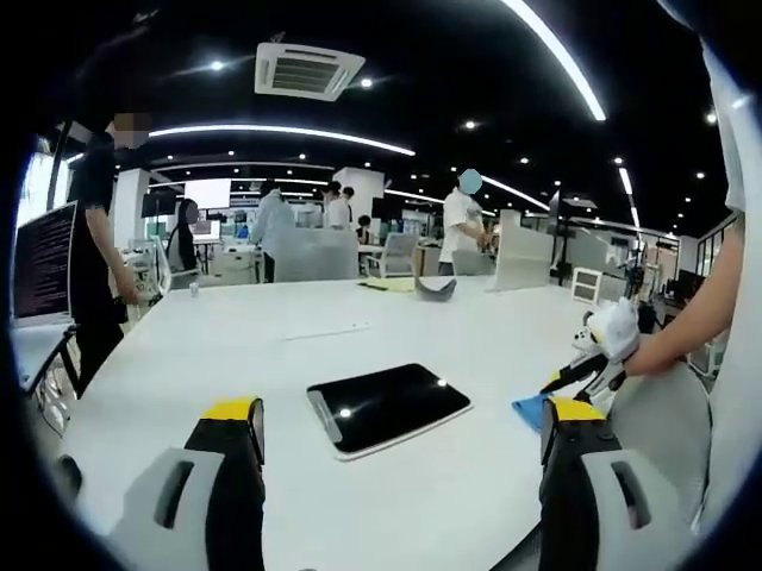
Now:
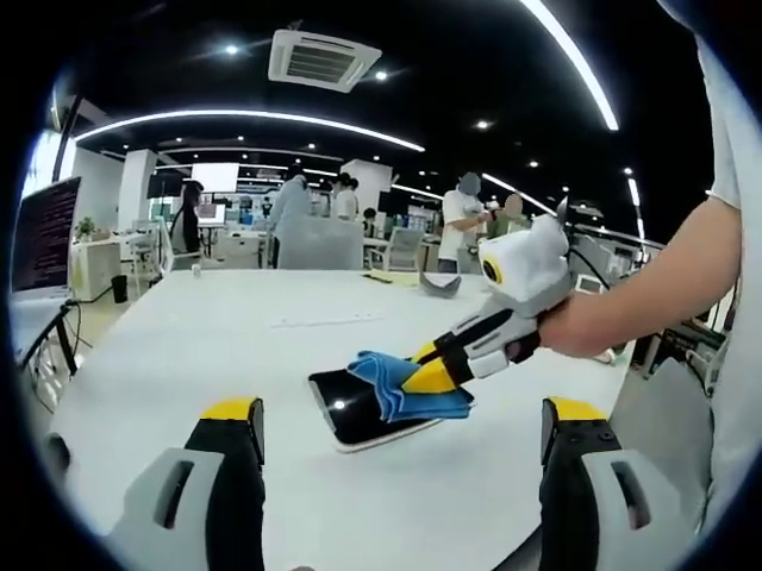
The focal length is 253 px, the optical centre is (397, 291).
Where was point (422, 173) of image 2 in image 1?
[413, 176]
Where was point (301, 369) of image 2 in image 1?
[301, 381]
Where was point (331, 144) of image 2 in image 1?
[321, 153]
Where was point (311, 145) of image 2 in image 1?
[301, 156]
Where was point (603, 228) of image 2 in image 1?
[597, 220]
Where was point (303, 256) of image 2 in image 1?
[299, 267]
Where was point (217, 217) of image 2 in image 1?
[212, 232]
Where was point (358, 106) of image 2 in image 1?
[346, 114]
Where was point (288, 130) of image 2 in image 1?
[277, 142]
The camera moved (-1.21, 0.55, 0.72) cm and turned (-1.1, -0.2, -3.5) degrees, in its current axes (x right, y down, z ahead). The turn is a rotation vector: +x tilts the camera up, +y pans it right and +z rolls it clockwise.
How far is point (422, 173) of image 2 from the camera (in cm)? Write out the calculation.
In image 1: (413, 176)
Lens distortion: too large to triangulate
Depth by eye ≈ 568.2 cm
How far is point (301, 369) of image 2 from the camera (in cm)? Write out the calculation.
In image 1: (301, 381)
Lens distortion: too large to triangulate
Depth by eye ≈ 39.4 cm
